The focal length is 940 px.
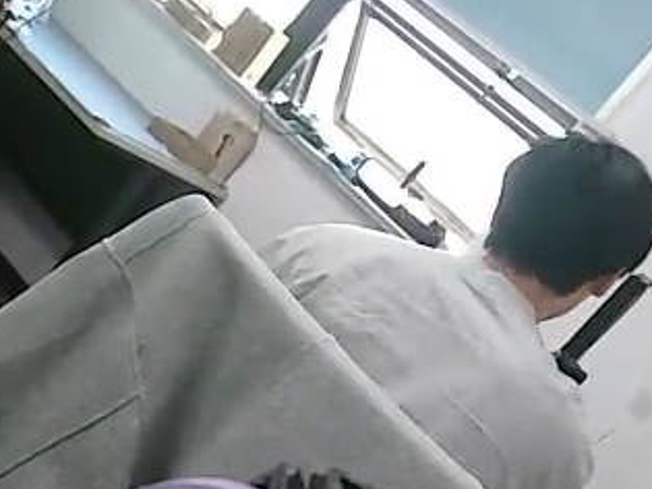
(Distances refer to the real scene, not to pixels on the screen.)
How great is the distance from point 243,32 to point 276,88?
20.1 cm

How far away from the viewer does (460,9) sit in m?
2.342

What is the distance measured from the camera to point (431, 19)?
240.3 centimetres

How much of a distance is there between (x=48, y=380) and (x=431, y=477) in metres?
0.358

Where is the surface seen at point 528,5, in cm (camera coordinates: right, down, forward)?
(48.6, -56.9, 227.4)

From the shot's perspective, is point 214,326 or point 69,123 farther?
point 69,123

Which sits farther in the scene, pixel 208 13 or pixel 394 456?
pixel 208 13

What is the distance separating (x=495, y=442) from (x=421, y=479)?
0.722 feet

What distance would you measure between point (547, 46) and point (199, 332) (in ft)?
5.399

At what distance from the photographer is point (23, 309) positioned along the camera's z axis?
0.847 meters

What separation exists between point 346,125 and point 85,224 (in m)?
0.723

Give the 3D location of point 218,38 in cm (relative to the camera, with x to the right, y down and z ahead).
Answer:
(-29.8, -57.0, 268.3)

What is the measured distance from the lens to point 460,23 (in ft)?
7.643

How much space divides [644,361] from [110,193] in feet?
4.536

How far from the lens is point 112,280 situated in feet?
2.727

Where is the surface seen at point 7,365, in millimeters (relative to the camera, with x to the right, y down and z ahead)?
(-286, 109, 848)

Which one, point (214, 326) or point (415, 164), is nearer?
point (214, 326)

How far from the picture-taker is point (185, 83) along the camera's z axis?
2.675 m

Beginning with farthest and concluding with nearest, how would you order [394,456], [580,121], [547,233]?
[580,121], [547,233], [394,456]

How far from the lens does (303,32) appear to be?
2575 millimetres

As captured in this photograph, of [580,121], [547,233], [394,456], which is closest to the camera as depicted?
[394,456]

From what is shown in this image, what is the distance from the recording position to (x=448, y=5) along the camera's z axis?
2356 mm

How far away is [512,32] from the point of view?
2.277 meters
